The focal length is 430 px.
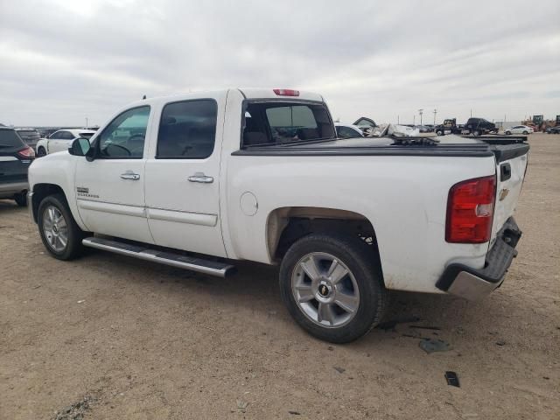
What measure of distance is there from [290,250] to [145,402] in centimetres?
144

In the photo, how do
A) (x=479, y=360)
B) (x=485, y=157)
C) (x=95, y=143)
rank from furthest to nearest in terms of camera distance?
1. (x=95, y=143)
2. (x=479, y=360)
3. (x=485, y=157)

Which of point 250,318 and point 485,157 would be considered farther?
point 250,318

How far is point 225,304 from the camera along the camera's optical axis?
4.01 metres

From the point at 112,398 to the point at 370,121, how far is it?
17658 mm

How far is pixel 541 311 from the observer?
11.9 feet

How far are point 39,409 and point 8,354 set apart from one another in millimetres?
854

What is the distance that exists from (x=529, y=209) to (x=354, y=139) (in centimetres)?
475

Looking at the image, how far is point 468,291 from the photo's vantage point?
2.66m

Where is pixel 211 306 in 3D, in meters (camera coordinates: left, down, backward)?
(0.64, 0.90, -3.96)

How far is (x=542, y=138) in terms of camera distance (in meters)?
42.1

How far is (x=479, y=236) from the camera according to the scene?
260cm

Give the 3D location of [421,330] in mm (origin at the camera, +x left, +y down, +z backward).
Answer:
(-1144, 974, -3457)

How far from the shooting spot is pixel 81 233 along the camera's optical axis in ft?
17.3

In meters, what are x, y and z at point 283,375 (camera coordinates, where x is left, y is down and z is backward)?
(-0.03, 1.11, -2.85)

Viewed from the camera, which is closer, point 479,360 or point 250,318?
point 479,360

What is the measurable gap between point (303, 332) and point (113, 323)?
1.62m

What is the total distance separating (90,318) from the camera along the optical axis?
3.73m

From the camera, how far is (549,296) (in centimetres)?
391

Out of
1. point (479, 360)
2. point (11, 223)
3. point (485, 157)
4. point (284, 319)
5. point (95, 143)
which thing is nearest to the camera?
point (485, 157)

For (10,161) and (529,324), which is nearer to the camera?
(529,324)

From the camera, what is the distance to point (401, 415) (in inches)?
96.2

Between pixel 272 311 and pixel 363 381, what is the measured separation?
1.23 metres
